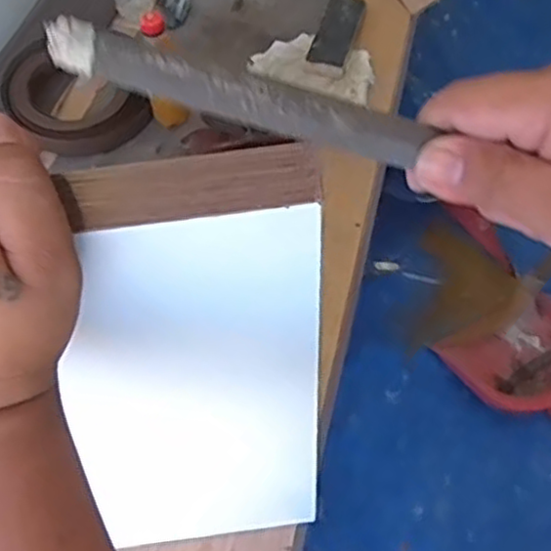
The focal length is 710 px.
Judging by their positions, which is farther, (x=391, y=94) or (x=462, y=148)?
(x=391, y=94)

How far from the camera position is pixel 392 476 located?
130.2 centimetres

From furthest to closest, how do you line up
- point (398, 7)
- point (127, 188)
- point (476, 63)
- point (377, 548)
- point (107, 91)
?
point (476, 63), point (377, 548), point (398, 7), point (107, 91), point (127, 188)

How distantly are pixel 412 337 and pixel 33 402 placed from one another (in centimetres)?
126.2

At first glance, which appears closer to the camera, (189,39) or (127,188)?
(127,188)

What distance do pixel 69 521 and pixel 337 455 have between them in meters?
1.093

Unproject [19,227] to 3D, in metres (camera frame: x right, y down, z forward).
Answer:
(-0.082, -0.016, 0.226)

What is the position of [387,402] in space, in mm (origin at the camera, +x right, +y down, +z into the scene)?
(214, 243, 1378)

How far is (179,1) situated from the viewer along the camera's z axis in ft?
3.579

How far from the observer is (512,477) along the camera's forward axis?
4.294 feet

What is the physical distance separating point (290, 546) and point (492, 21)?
169.4 cm

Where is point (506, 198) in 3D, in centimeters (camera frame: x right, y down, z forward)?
(8.3, -2.8, 25.6)

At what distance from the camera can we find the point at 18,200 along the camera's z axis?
0.226 meters

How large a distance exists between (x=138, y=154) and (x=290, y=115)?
0.737 metres

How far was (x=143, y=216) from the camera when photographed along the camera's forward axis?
0.256m

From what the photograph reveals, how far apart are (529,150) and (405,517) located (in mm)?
1132

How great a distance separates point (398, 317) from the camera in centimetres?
145.5

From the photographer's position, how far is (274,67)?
1027 mm

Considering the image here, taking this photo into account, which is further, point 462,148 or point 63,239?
point 462,148

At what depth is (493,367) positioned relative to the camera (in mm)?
1413

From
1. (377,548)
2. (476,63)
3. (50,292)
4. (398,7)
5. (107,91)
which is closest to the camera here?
(50,292)

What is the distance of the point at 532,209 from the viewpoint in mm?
250

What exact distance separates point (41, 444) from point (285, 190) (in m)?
0.125
